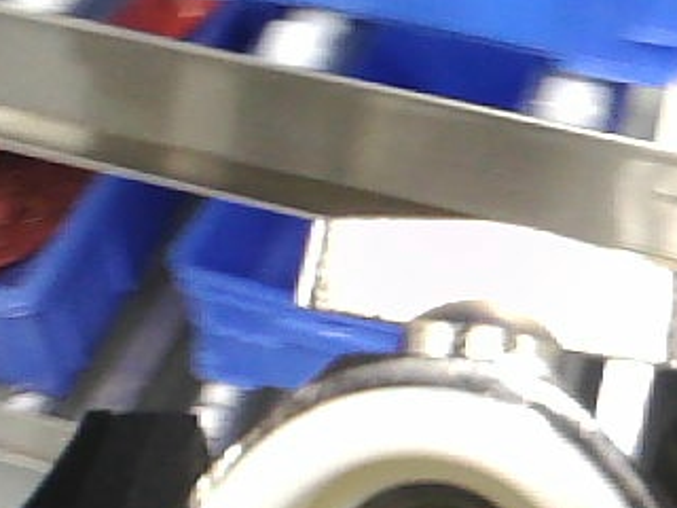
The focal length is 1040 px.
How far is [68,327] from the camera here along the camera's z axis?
3.143 feet

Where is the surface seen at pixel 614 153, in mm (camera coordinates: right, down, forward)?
(121, -44, 451)

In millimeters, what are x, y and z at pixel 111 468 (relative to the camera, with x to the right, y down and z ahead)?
(-21, 20, 101)

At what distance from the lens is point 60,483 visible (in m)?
0.10

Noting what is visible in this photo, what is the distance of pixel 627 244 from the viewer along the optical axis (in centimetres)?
47.6

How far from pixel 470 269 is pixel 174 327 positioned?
945mm

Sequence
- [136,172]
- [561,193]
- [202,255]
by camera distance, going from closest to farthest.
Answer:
1. [561,193]
2. [136,172]
3. [202,255]

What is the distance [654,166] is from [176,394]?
25.49 inches

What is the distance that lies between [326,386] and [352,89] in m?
0.38

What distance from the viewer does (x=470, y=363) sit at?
0.10 metres

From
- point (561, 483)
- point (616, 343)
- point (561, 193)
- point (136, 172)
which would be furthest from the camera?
point (136, 172)

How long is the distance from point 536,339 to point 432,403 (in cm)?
2.5

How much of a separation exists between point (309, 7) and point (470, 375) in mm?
491

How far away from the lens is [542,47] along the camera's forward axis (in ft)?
1.73

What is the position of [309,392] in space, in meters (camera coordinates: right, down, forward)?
(-0.003, 0.013, 0.102)

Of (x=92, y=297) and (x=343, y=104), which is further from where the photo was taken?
(x=92, y=297)

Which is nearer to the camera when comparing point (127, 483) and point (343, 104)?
point (127, 483)

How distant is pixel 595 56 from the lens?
518 millimetres

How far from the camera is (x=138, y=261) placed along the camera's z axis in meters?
1.00

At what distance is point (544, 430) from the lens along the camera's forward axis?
96 millimetres

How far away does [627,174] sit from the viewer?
0.46 meters
